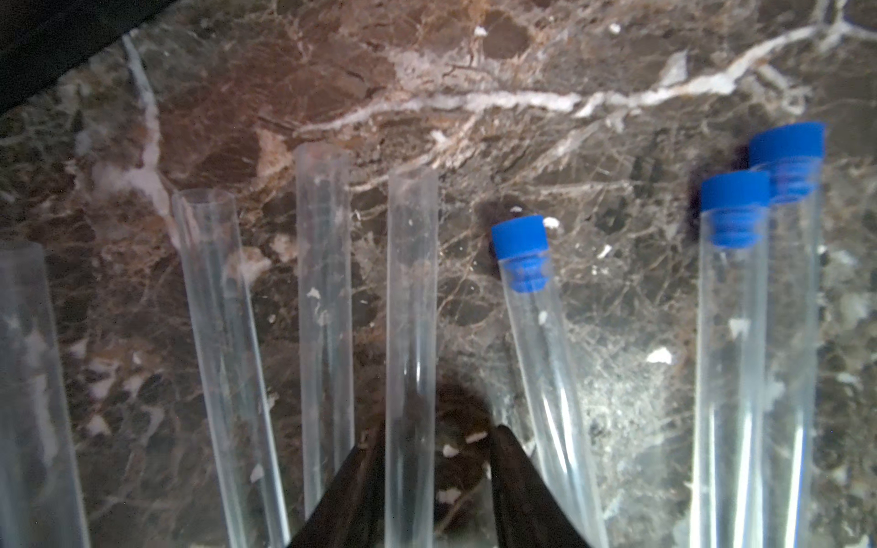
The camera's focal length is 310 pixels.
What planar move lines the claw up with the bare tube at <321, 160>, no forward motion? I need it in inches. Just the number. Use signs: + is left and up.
+1.4, +2.8
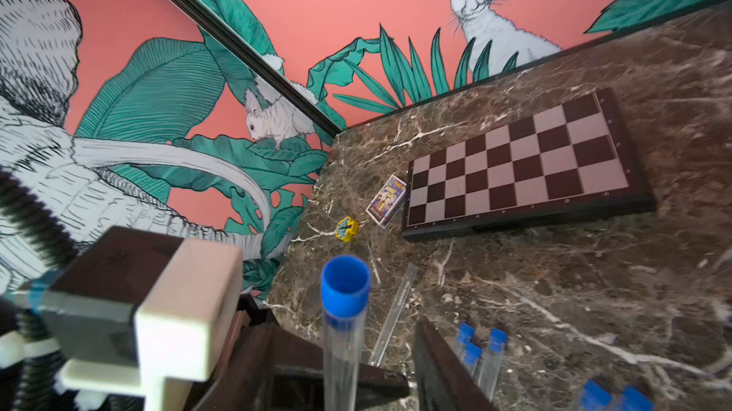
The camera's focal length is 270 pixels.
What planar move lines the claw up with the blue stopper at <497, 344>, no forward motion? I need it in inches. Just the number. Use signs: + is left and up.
-6.5, -7.6
